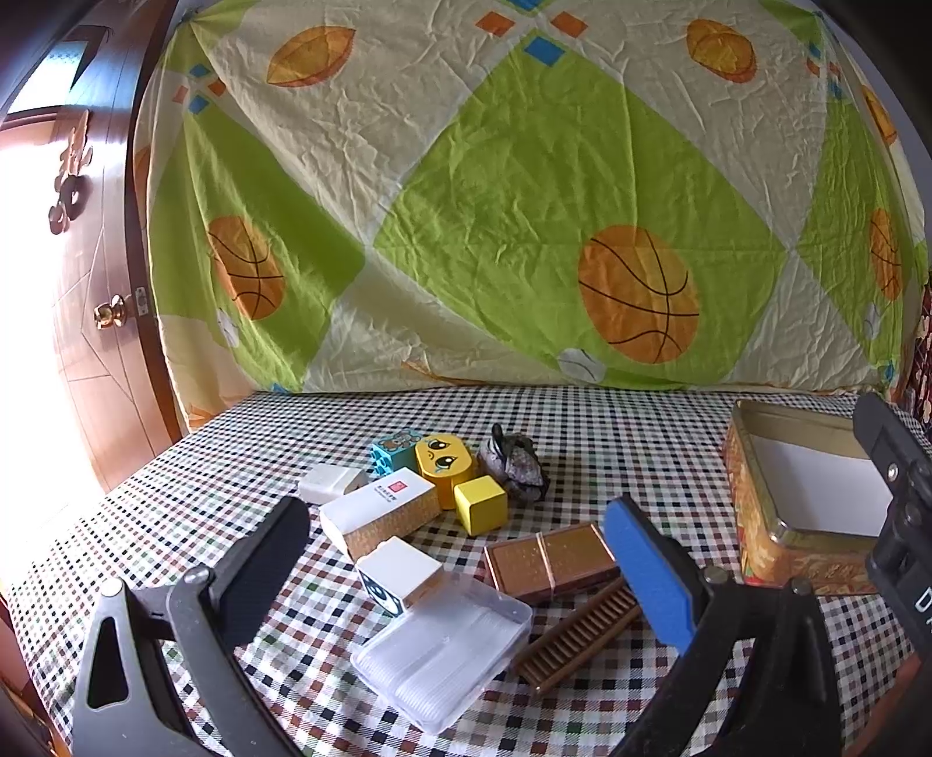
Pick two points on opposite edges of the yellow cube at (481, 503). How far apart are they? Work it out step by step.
Real span ≈ 3.8 cm
Edges: (473, 479), (490, 530)
Span in pixels = √((490 - 473)² + (530 - 479)²) = 54 px
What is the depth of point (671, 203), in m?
0.304
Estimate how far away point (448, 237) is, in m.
0.372
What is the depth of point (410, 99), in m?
0.304
